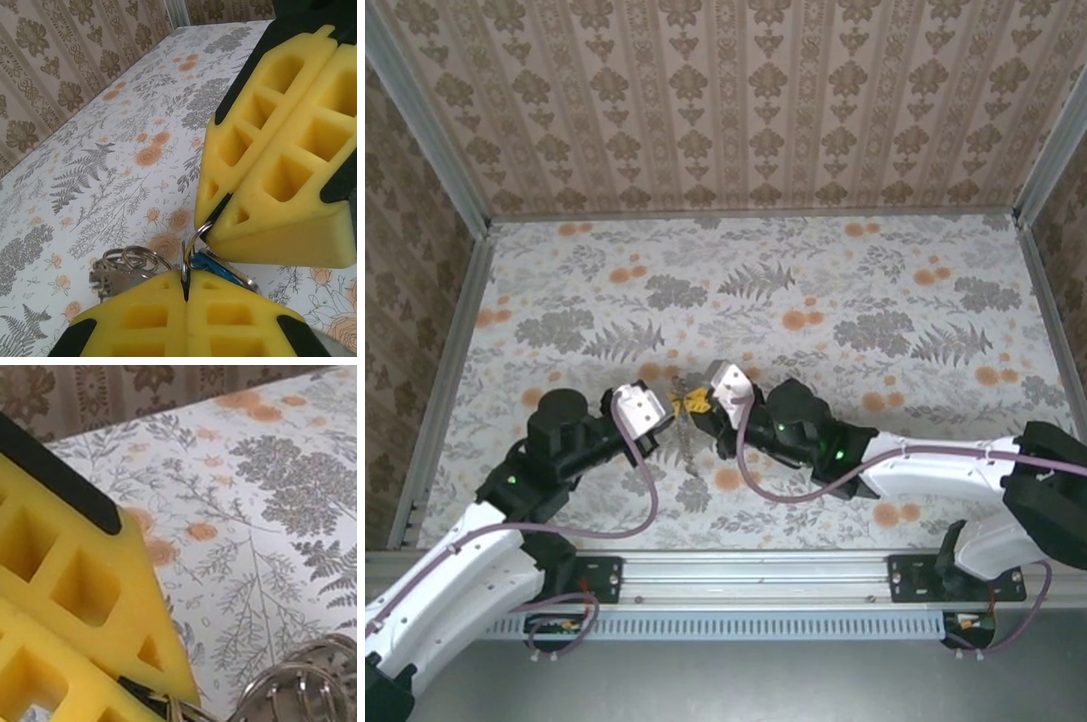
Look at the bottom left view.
Say the depth of the surface at (115, 511). (Unit: centimetres) Digits only. 11.0
Say the depth of the surface at (272, 471). (Unit: centimetres) Digits only. 51.6
Say the depth of the surface at (80, 576). (Unit: centimetres) Digits only. 10.9
Say the depth of the surface at (195, 469). (Unit: centimetres) Digits only. 52.2
Say the depth of the surface at (190, 677). (Unit: centimetres) Digits only. 10.8
Say the depth of the surface at (138, 471). (Unit: centimetres) Digits only. 52.3
Give the depth of the surface at (179, 369) relative to the camera. (Unit: centimetres) Digits only. 68.1
